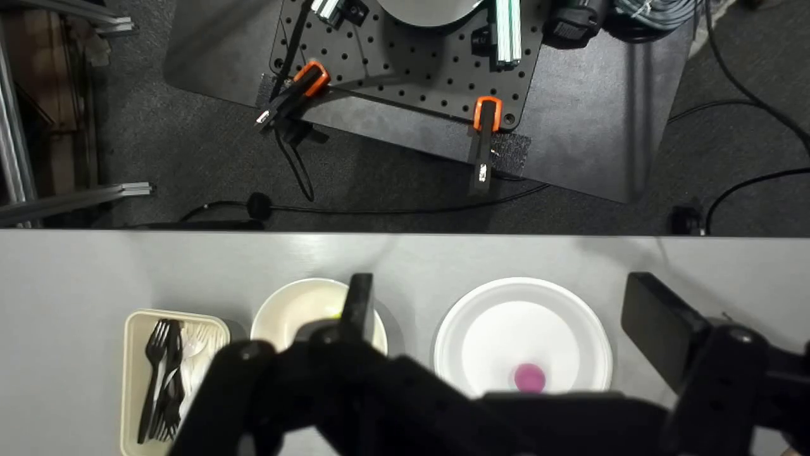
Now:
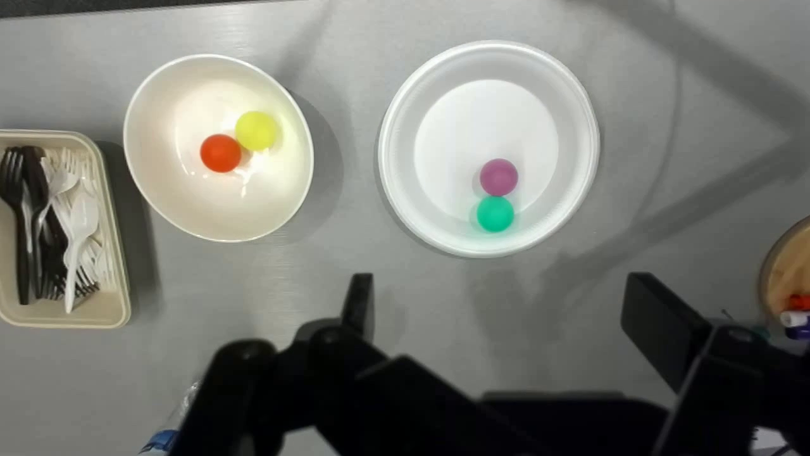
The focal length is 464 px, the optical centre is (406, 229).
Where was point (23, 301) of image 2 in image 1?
[139, 441]
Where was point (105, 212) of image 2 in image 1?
hidden
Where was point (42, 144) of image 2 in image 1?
[186, 320]
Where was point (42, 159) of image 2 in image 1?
[182, 330]
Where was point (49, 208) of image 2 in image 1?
[178, 368]
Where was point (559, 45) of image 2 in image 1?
[577, 280]
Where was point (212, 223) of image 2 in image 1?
hidden
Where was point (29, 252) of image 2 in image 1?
[154, 400]
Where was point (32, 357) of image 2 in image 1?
out of view
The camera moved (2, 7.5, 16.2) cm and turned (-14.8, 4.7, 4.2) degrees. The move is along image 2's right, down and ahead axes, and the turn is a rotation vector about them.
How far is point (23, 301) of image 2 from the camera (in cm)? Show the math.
Match in image 1: (139, 441)
Lens distortion: small
Corrected for the turn = (139, 441) rotated by (14.8, -4.7, -4.2) degrees = (123, 334)
Shift in x = 123 − 23 = 100 px
Pixels from centre = 123 − 406 = -283 px
Depth = (focal length × move right − pixels from centre × move ahead) ÷ shift = (464 × 2 − (-283) × 16.2) ÷ 100 = (928 − (-4584.6)) ÷ 100 = 5512.6 ÷ 100 = 55.1 cm
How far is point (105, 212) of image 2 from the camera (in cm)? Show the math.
Match in image 1: hidden, so can't triangulate
Depth by eye ≈ 48.5 cm
